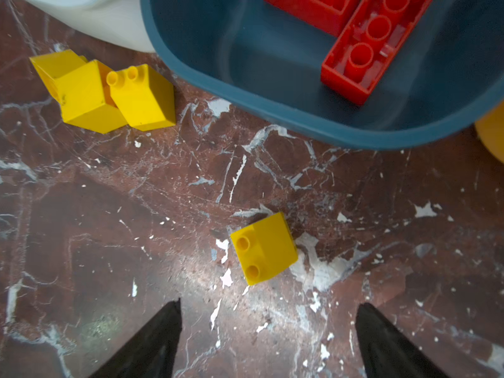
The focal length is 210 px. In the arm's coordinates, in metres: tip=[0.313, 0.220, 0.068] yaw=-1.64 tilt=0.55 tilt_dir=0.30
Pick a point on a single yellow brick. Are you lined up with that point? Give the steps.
Single yellow brick: pixel (264, 249)
Spot straight below the gripper: (284, 270)
Gap right in the picture ≈ -0.008 m
Gap up in the picture ≈ 0.018 m
Picture right, in the arm's axes = (cos(yaw), sin(yaw)) = (cos(-1.64), sin(-1.64)) = (-0.069, -0.998)
Picture up, in the arm's axes = (-sin(yaw), cos(yaw)) = (0.998, -0.069)
Move = gap right · picture right + gap up · picture up = -0.008 · (-0.069, -0.998) + 0.018 · (0.998, -0.069) = (0.019, 0.007) m
Goal = tip + move = (0.313, 0.220) + (0.019, 0.007) = (0.332, 0.227) m
Length of the move = √(0.019² + 0.007²) = 0.02025 m
Lined up (within 0.02 m)? 0.02025 ≥ 0.02, so no
